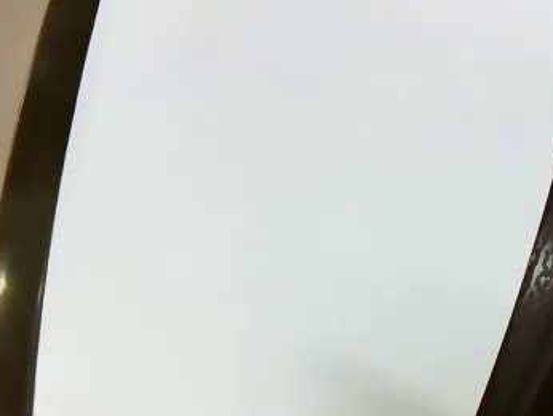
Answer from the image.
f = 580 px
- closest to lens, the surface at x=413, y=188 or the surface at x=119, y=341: the surface at x=413, y=188
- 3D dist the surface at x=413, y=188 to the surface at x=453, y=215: 1.6 cm
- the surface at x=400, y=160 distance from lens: 18.7 cm
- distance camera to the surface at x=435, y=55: 18.0 cm
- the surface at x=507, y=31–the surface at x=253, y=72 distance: 9.7 cm
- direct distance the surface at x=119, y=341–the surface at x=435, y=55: 19.1 cm
